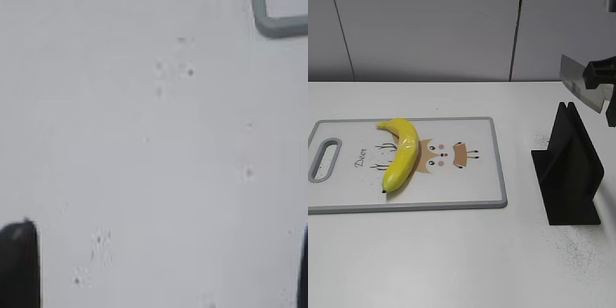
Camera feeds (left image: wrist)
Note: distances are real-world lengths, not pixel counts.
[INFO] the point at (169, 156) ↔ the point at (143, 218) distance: 4 centimetres
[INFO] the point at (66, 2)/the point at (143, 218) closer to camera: the point at (143, 218)
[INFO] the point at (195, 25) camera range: 41 centimetres
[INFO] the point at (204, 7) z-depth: 41 centimetres
